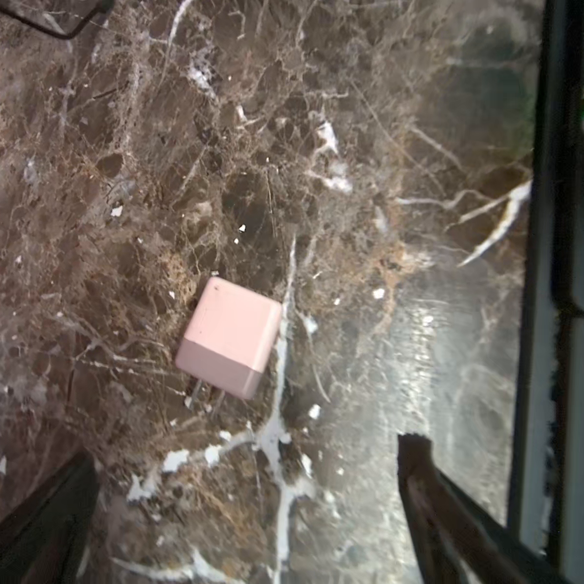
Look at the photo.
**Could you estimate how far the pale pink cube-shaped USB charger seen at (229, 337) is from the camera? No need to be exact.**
15 centimetres.

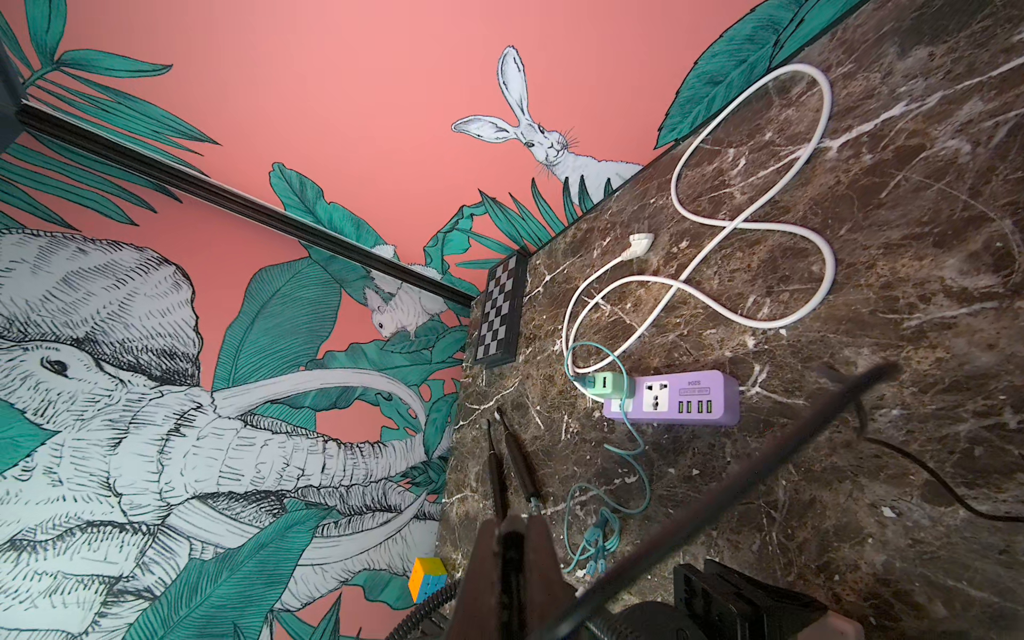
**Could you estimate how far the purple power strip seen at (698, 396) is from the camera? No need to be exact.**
39 centimetres.

